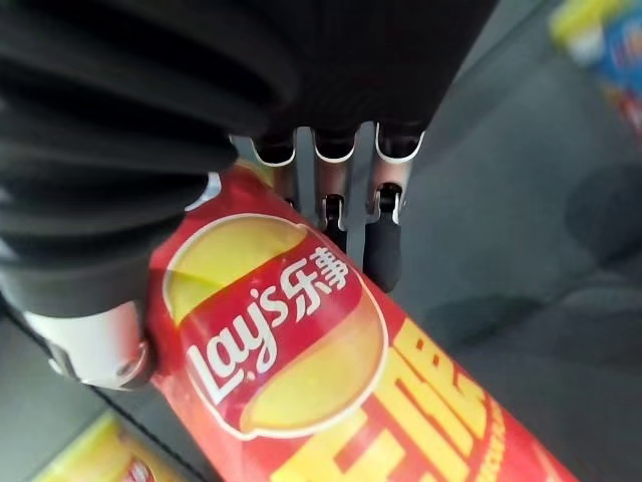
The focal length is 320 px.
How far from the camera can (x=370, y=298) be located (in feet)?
0.28

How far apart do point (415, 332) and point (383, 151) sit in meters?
0.06

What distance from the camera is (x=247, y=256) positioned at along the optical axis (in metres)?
0.08

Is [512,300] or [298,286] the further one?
[512,300]

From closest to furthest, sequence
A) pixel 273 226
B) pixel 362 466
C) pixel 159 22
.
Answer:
1. pixel 159 22
2. pixel 362 466
3. pixel 273 226

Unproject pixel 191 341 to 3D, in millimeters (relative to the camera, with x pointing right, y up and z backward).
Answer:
(-27, -20, -77)

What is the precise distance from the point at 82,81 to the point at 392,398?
7.8 centimetres

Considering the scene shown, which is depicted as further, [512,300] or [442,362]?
[512,300]

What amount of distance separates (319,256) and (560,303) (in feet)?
0.99

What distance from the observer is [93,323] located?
0.216 ft

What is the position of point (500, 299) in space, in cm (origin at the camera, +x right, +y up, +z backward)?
(18.1, -4.0, -29.8)

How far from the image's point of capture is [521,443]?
0.08 metres

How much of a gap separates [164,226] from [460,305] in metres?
0.31

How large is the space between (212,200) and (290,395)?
0.187 feet

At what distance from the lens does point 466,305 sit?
308mm

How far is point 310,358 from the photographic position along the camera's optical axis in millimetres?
74

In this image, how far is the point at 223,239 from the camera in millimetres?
86

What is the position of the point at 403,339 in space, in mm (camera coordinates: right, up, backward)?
(25, -21, -80)

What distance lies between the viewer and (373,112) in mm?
81

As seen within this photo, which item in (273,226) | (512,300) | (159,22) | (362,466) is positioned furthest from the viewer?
(512,300)

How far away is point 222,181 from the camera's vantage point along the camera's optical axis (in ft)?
0.32

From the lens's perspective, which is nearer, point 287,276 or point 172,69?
point 172,69

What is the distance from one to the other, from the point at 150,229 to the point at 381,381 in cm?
5.9
